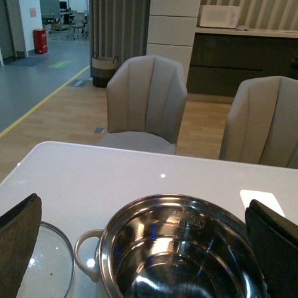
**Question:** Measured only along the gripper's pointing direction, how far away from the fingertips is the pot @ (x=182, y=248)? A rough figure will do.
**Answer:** 21 centimeters.

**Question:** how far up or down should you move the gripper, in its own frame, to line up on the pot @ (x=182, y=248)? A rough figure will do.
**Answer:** 29 centimeters down.

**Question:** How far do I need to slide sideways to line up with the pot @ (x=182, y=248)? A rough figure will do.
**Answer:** 10 centimeters right.

